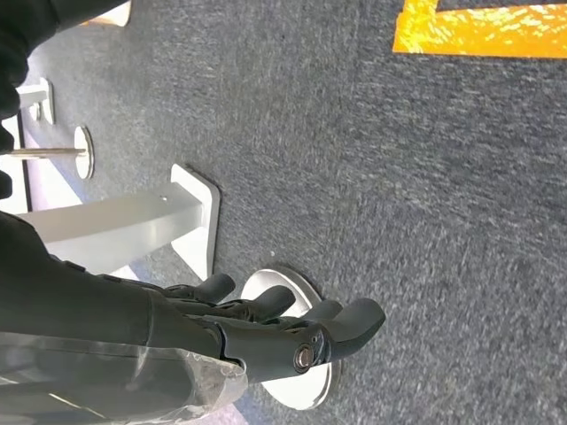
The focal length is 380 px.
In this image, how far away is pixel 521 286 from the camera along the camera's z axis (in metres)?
0.573

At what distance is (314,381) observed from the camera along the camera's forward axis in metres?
0.939

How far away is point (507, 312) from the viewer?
59.4cm

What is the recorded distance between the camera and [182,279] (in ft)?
4.904

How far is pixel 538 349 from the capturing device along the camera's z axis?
0.568 m

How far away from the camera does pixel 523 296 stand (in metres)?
0.574

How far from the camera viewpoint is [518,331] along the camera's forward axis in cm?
58.4

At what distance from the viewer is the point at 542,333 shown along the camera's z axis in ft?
1.839

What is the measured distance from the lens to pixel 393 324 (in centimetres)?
75.7
